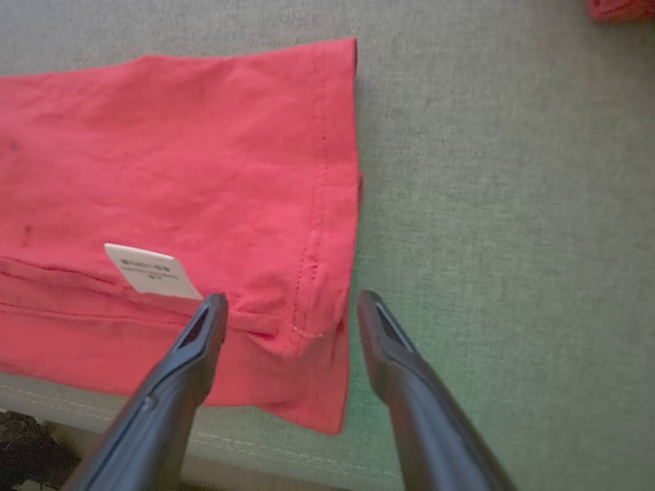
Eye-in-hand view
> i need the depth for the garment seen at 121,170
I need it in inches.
5.4
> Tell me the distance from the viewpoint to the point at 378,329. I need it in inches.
3.6
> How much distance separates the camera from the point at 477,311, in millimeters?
136
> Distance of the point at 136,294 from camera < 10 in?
Yes
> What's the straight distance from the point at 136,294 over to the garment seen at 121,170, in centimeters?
5.5
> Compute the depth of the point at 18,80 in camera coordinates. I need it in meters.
0.157
